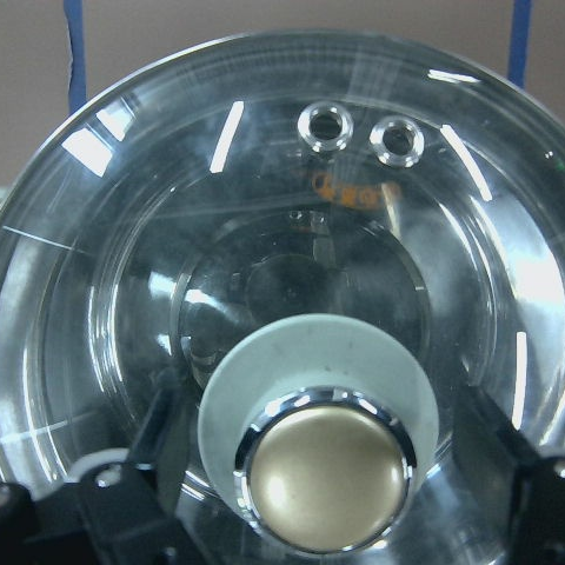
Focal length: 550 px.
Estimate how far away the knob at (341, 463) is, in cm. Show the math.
Actual span ≈ 3.7 cm
Edge pixels: (273, 532), (382, 423)
Span in the image = √((382 − 273)² + (532 − 423)²) = 154 px
Distance = focal length × actual span ÷ span in the image = 550 × 3.7 ÷ 154 = 13.2 cm
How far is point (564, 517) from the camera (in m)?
0.09
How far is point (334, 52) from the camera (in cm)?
16.7
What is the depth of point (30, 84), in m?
0.30
